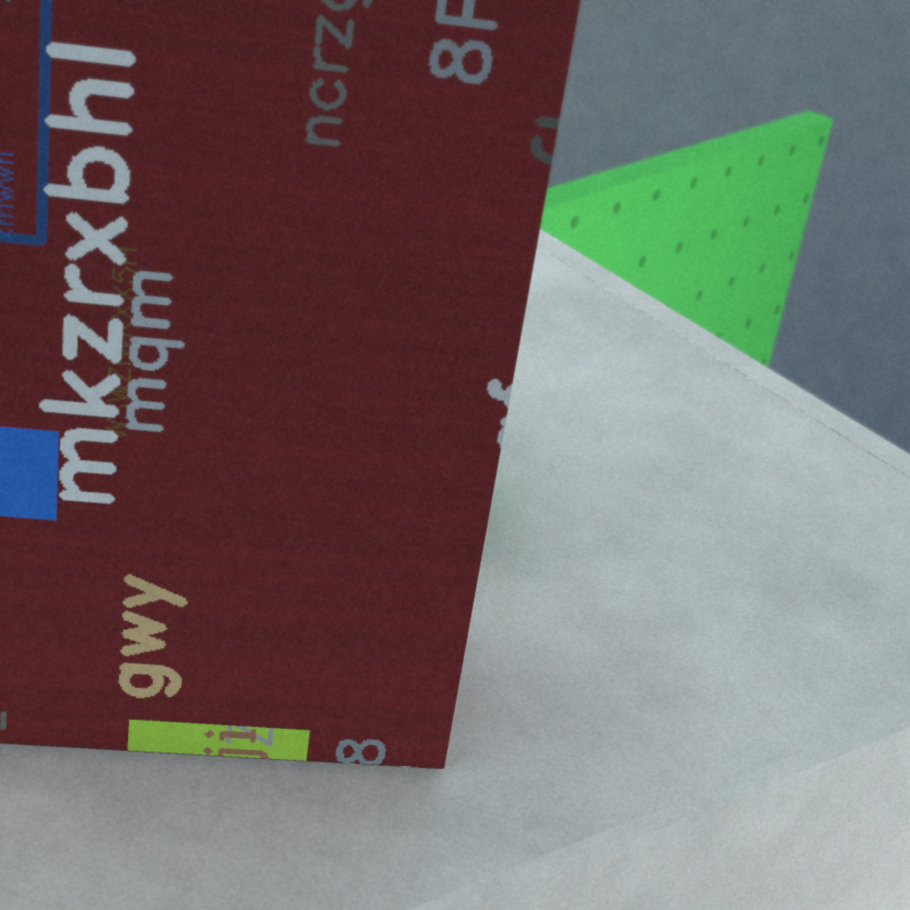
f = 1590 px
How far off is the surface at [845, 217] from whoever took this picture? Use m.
2.930
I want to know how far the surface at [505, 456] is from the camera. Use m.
0.368
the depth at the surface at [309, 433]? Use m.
0.234
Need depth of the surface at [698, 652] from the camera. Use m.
0.309
